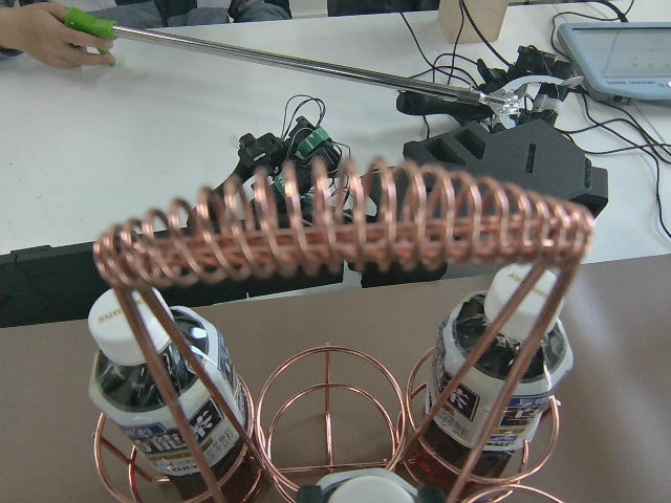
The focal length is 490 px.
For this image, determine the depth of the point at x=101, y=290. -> around 0.464 meters
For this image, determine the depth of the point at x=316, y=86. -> around 0.811 meters
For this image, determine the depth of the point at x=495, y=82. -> around 0.694 meters
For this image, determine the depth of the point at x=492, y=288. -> around 0.211 meters
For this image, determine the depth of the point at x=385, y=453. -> around 0.370 meters
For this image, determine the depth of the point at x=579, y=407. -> around 0.393 meters
